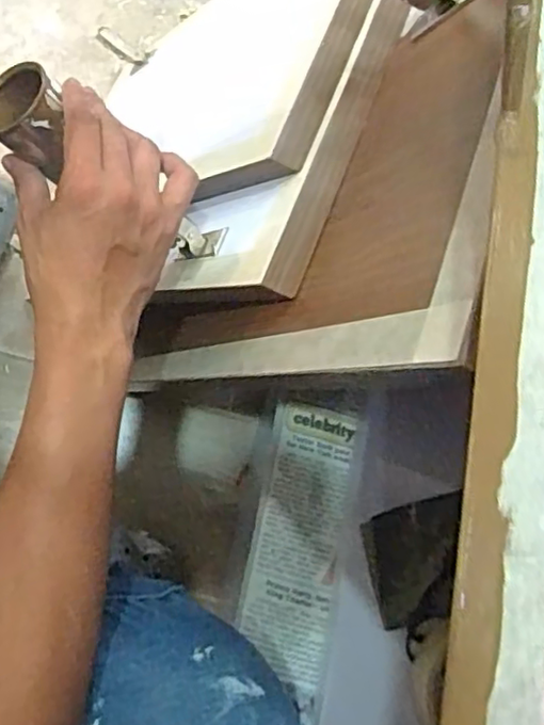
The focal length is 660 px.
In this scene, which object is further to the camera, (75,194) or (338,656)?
(338,656)

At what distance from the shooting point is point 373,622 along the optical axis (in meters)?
0.512

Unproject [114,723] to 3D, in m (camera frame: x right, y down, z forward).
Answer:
(-0.082, 0.173, 0.365)

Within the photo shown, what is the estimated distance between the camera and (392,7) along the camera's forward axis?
1.396ft

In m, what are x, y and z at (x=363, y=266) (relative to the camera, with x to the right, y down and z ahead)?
(0.044, -0.052, 0.340)

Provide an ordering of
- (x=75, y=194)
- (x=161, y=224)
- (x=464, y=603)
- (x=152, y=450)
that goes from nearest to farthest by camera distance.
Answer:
(x=464, y=603) → (x=75, y=194) → (x=161, y=224) → (x=152, y=450)

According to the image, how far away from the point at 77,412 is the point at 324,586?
250 millimetres

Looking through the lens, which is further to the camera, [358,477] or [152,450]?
[152,450]

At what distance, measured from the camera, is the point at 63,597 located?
1.102ft

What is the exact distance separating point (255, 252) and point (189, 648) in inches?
8.74

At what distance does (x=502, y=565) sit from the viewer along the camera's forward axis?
208 millimetres

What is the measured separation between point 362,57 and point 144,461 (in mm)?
571

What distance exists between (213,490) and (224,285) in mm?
464

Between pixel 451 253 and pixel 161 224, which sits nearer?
pixel 451 253

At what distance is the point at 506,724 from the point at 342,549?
32.4 cm

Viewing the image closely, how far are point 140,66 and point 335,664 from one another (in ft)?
2.249

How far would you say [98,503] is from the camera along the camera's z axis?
0.359m

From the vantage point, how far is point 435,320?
0.270 meters

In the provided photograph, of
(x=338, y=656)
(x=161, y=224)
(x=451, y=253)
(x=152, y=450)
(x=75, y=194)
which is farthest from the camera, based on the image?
(x=152, y=450)

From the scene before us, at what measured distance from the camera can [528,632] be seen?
0.205m

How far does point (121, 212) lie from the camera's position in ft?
1.172

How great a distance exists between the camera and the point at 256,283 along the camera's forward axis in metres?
0.393

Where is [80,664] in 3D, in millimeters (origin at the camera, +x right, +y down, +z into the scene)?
(-96, 141, 347)
